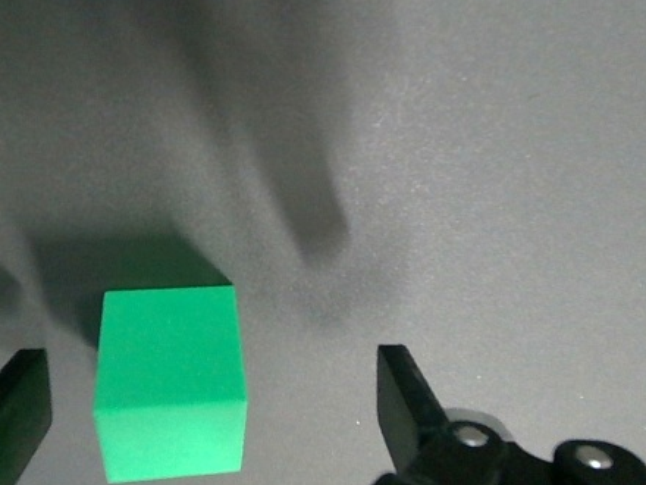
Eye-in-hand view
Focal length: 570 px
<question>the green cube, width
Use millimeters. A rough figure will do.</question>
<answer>34 millimetres</answer>
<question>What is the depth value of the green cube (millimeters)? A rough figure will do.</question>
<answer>129 millimetres</answer>
